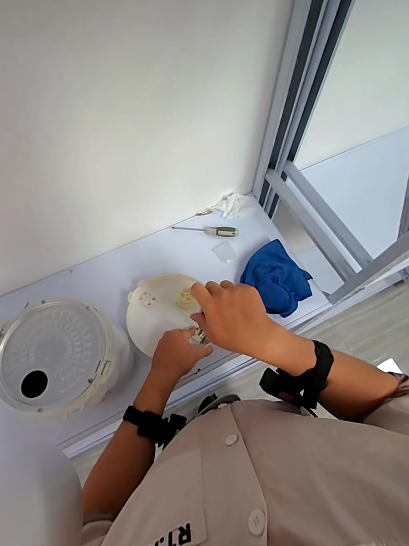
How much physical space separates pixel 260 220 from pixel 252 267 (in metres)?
0.195

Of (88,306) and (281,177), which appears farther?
(281,177)

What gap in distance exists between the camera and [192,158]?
73.9 cm

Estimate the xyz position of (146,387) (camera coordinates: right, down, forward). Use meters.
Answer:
(-0.104, 0.206, 0.492)

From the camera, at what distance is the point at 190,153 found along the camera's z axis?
2.396 ft

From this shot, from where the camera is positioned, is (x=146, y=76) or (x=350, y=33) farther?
(x=146, y=76)

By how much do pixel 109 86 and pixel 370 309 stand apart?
1757 mm

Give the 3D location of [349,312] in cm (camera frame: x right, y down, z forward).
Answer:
(87.7, 24.2, 165.5)

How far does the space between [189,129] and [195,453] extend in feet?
2.229

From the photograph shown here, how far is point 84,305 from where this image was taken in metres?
0.493

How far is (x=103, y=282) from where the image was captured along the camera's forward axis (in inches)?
28.68

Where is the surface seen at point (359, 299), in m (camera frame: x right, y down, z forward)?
(0.938, 0.158, 1.655)

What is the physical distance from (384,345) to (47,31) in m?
2.031

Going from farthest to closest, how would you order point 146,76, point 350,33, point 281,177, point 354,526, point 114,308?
point 281,177 → point 114,308 → point 146,76 → point 350,33 → point 354,526

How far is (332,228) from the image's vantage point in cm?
69.9

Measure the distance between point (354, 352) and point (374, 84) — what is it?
4.988 ft

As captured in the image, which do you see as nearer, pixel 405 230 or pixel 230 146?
pixel 405 230

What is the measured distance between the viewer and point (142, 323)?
64.0 centimetres

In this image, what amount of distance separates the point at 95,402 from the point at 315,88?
759mm

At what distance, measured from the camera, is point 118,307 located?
70.3 cm

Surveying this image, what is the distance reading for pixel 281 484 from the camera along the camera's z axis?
0.236 meters

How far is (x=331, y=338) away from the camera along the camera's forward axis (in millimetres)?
1661

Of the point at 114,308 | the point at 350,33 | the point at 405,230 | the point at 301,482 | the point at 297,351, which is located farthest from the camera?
the point at 114,308
